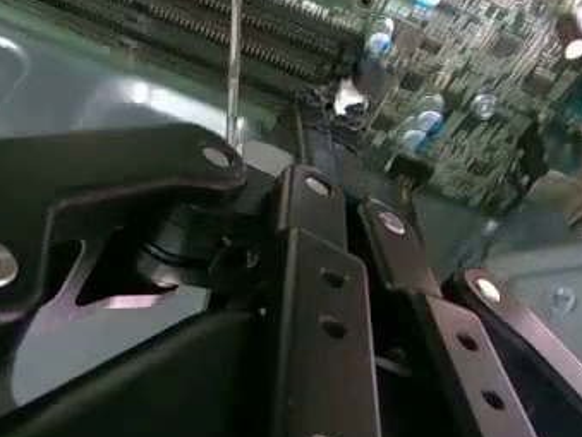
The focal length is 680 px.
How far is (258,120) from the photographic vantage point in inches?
8.99

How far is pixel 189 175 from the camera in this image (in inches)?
4.06

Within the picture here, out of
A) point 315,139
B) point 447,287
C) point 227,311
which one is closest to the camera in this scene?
point 227,311

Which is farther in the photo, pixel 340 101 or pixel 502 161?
pixel 502 161

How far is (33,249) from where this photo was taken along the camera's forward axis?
0.075 meters

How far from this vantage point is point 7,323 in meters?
0.067

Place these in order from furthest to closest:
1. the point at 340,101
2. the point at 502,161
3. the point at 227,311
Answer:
1. the point at 502,161
2. the point at 340,101
3. the point at 227,311

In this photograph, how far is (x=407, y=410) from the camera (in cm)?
8.8

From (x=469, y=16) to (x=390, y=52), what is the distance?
0.081 feet

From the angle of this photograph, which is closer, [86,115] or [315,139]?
[315,139]

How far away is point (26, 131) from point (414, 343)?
14.4 cm

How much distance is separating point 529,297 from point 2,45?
17.4cm

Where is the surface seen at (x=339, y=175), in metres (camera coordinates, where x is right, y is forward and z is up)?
(0.009, 0.133, 0.008)

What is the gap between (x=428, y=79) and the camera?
21.2 centimetres

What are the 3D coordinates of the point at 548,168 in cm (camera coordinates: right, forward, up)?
(7.5, 20.1, 1.5)

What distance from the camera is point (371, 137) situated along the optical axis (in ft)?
0.761

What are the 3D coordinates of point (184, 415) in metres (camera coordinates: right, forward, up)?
(-0.011, 0.071, -0.020)

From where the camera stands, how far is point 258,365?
0.259 ft

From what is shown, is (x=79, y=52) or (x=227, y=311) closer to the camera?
(x=227, y=311)

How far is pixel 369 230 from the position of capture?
12.0 cm

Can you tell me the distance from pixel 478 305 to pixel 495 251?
0.102m

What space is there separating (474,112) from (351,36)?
48 millimetres

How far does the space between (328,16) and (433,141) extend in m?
0.058
